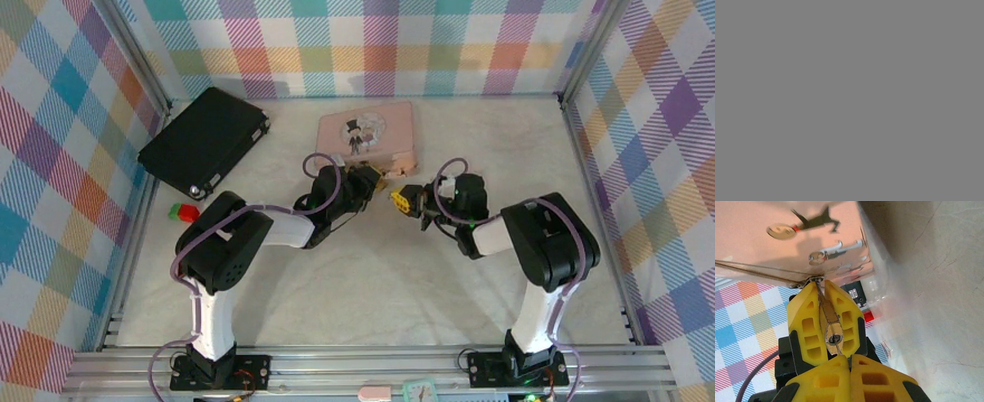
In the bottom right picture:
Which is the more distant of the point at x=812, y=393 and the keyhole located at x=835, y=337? The keyhole located at x=835, y=337 is the more distant one.
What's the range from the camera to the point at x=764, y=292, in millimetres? Close to 776 mm.
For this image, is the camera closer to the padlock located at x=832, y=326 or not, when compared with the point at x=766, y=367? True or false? True
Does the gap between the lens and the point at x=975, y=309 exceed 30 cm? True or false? False
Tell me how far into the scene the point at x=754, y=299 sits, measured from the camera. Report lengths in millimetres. It's 772 mm away.
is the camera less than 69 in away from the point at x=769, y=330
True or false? True
